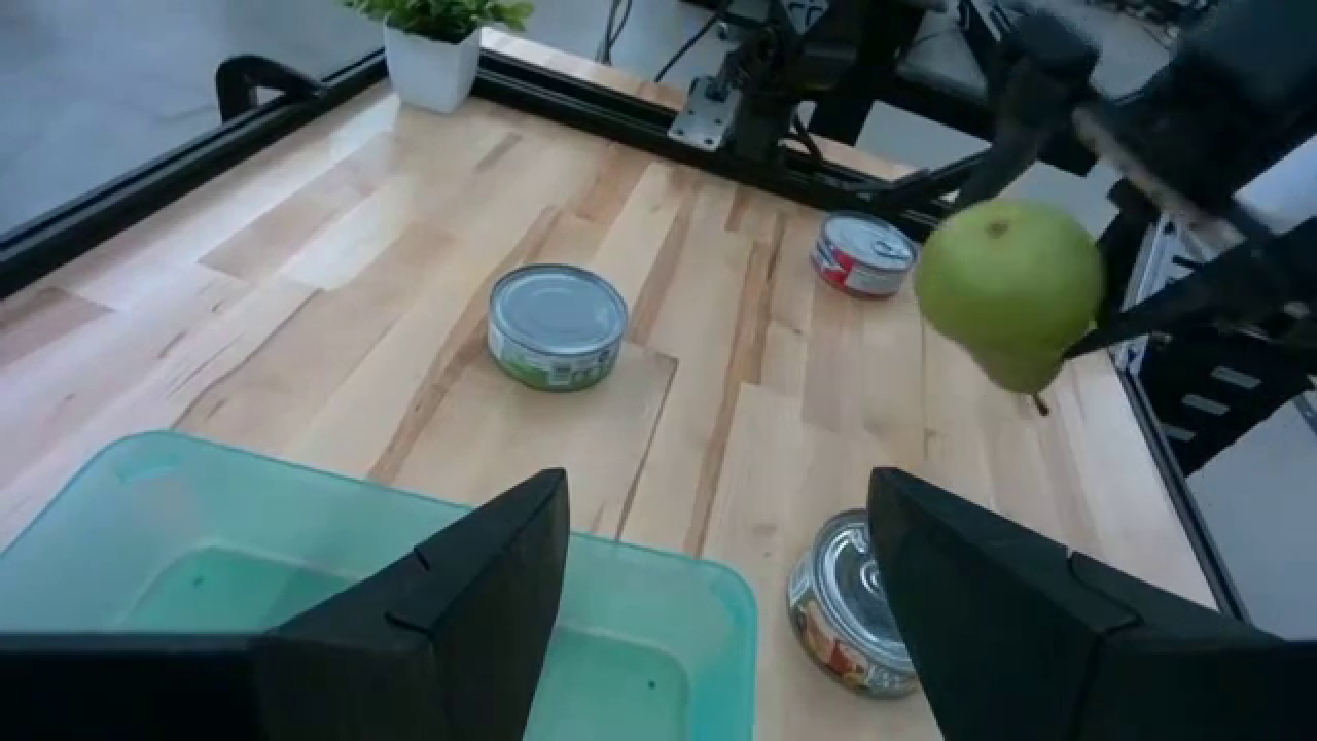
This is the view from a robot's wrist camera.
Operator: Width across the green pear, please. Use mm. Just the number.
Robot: 74
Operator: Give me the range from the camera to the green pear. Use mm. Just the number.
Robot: 265
